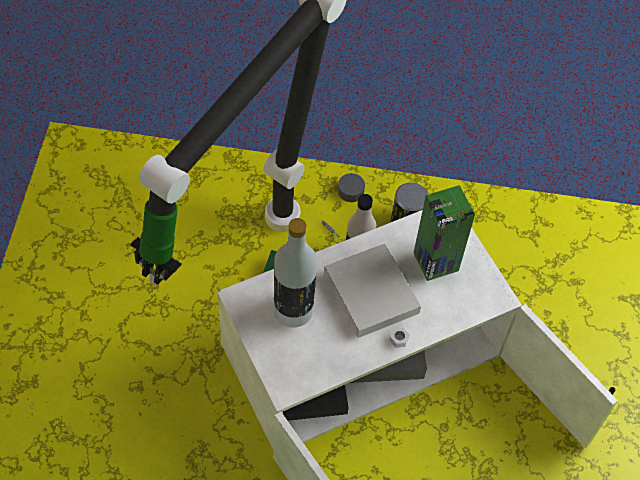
the box @ x=371, y=290 distance from viewpoint: 2.20 m
closer: point x=144, y=126 or the nut @ x=401, y=333: The nut @ x=401, y=333
the bottle @ x=295, y=278 depth estimate: 2.02 m
camera range to point x=561, y=388: 2.26 m
point x=372, y=370 camera depth: 2.14 m
distance from camera to point x=119, y=122: 3.73 m
